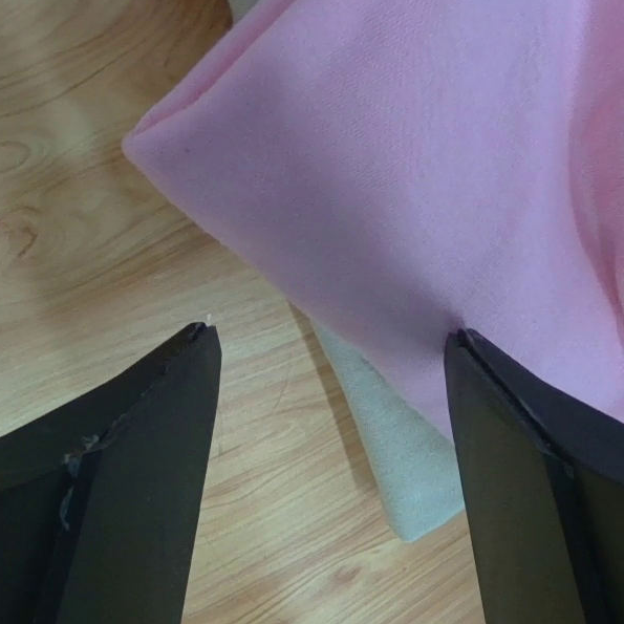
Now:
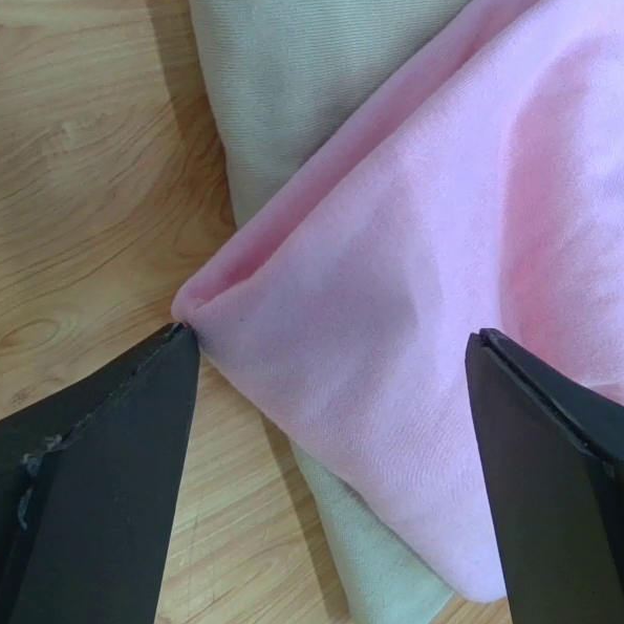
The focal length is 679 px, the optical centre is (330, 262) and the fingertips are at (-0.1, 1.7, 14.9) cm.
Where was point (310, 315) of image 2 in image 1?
[277, 154]
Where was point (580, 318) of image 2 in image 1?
out of view
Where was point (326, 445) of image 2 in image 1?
[331, 311]
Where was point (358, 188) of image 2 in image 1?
out of view
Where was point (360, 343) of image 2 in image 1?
[349, 192]
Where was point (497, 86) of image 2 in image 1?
out of view
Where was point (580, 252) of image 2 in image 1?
out of view
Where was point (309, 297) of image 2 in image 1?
[276, 130]
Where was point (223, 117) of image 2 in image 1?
out of view
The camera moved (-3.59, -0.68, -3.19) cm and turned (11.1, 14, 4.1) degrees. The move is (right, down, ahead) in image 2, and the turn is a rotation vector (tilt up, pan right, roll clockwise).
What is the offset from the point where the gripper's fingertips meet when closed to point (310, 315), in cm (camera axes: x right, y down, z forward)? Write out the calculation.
Same point in image 1: (277, 154)
Lens distortion: small
Without the rotation = (277, 154) rotated by (-11.1, -14, -4.1) degrees = (101, 295)
Parallax in x = 101 − 310 = -209 px
Pixels from centre = 101 − 330 = -229 px
Depth = (focal length × move right − pixels from centre × move ahead) ÷ parallax = (679 × (-3.59) − (-229) × (-3.19)) ÷ (-209) = (-2437.61 − 730.51) ÷ (-209) = -3168.12 ÷ (-209) = 15.2 cm
Right of the camera = (x − centre x) × depth ÷ focal length = (310 − 330) × 15.2 ÷ 679 = -0.4 cm
Down from the camera = (y − centre y) × depth ÷ focal length = (315 − 262) × 15.2 ÷ 679 = 1.2 cm
From the fingertips = (right, down, depth) − fingertips = (-0.4, 1.2, 15.2) − (-0.1, 1.7, 14.9) = (-0.3, -0.5, 0.3) cm
Between the fingers? maybe
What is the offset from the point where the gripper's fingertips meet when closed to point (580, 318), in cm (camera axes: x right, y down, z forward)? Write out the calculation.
Same point in image 1: out of view, so can't triangulate
Depth by eye ≈ 19.1 cm
Right of the camera = (x − centre x) × depth ÷ focal length = (580 − 330) × 19.1 ÷ 679 = 7.0 cm
Down from the camera = (y − centre y) × depth ÷ focal length = (318 − 262) × 19.1 ÷ 679 = 1.6 cm
From the fingertips = (right, down, depth) − fingertips = (7.0, 1.6, 19.1) − (-0.1, 1.7, 14.9) = (7.1, -0.1, 4.2) cm
Between the fingers? no
